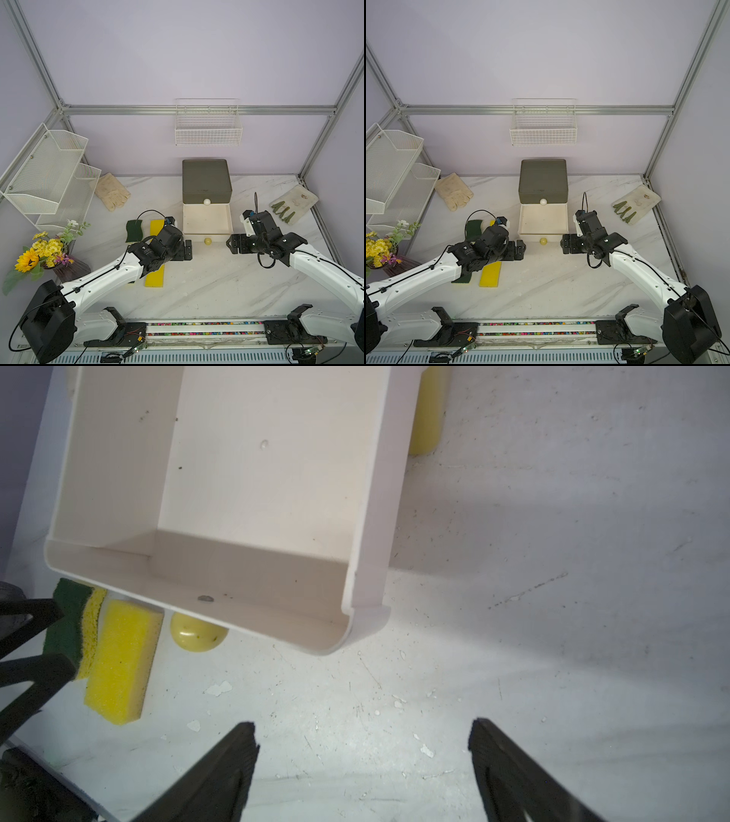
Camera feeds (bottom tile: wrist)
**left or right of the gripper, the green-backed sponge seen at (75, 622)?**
left

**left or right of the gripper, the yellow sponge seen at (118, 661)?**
left

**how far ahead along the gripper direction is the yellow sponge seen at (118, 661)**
approximately 15.4 cm

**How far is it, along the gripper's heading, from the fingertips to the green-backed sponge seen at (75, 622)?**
approximately 19.9 cm

